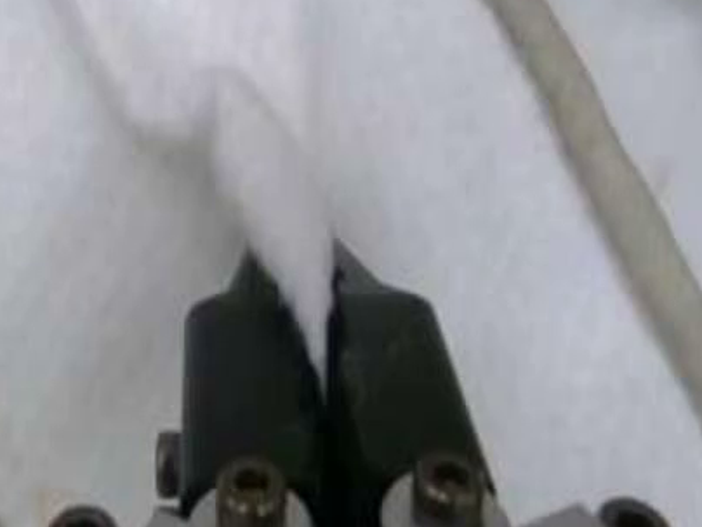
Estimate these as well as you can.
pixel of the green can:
no green can in this image
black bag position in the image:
black bag not visible
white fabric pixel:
<287, 174>
